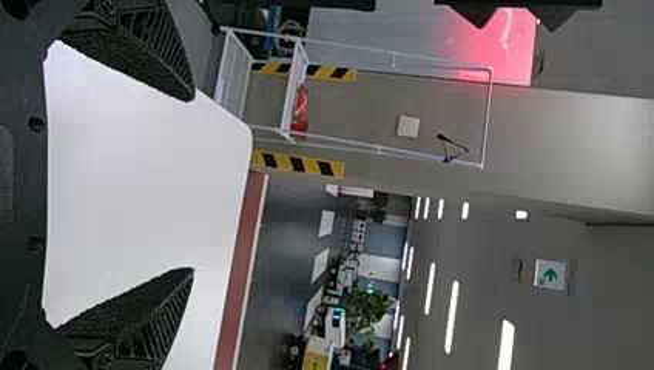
### Determine the distance from pixel [440, 107] to pixel [611, 310].
(A) 11.3 feet (B) 5.9 feet
(B)

### So how far away from us is pixel [611, 310] in this picture?
(A) 5.1 feet (B) 7.3 feet
(B)

### What's the depth of pixel [249, 121] in this frame?
(A) 7.3 feet (B) 14.7 feet (C) 29.8 feet
(A)

